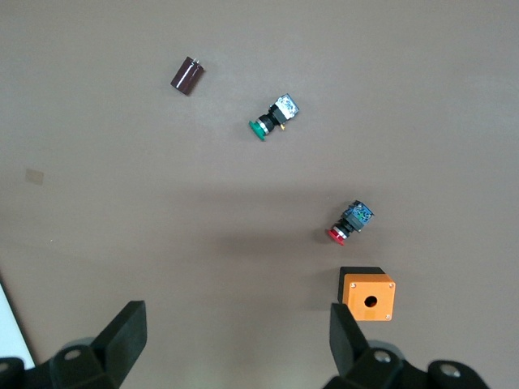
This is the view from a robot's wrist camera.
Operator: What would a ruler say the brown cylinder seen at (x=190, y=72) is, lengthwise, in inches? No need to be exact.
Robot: around 2 inches
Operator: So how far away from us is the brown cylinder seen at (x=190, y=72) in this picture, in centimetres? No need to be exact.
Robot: around 48 centimetres
